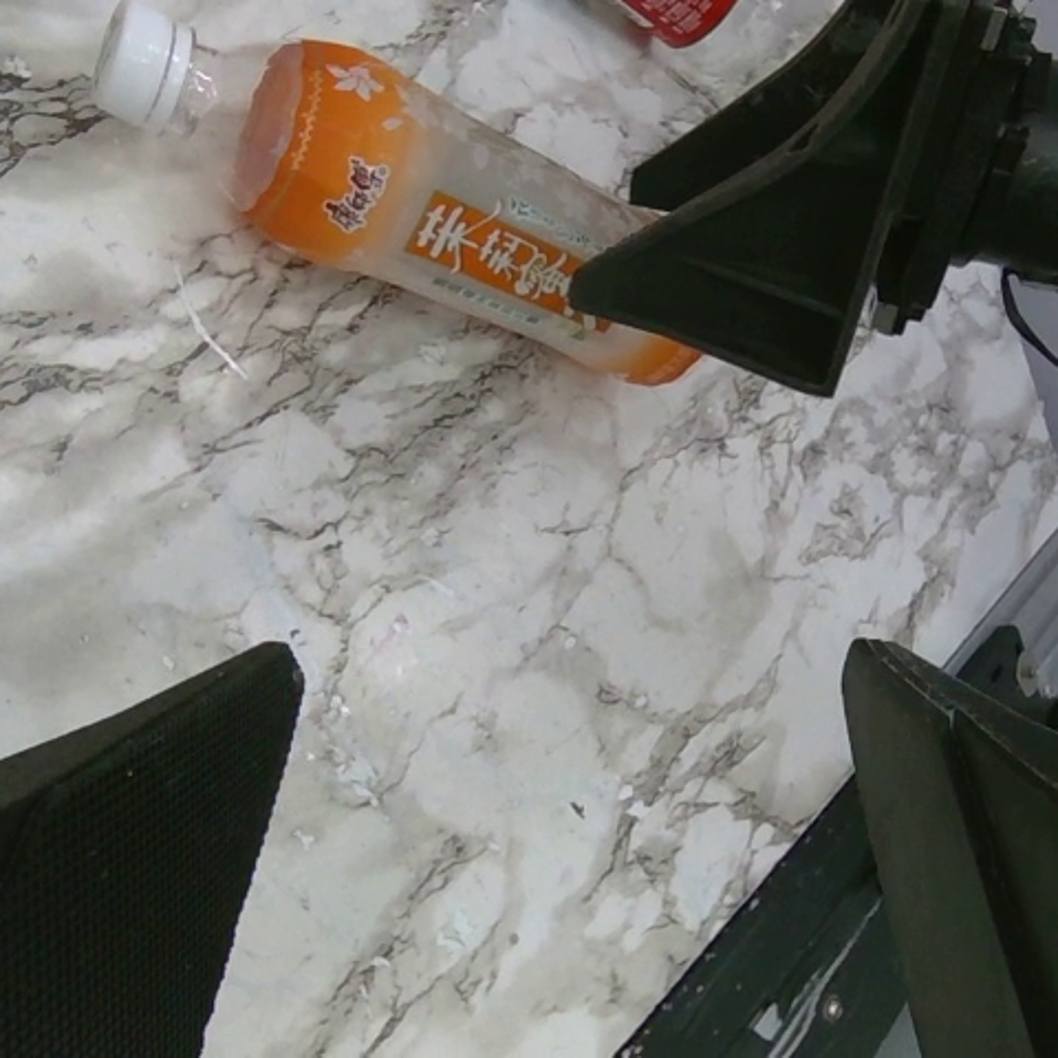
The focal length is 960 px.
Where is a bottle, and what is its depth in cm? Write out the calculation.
Position in the image: (375, 177)
Opposite edges: (362, 273), (447, 103)
Apparent size = sqrt((447 - 362)^2 + (273 - 103)^2) = 190 px
Actual size ≈ 5.7 cm
Distance from the camera = focal length * actual size / apparent size = 960 * 5.7 / 190 = 28.8 cm
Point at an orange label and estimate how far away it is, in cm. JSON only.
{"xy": [459, 241], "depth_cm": 29.9}
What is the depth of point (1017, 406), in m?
0.687
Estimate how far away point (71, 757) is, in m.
0.095
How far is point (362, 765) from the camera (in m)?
0.317
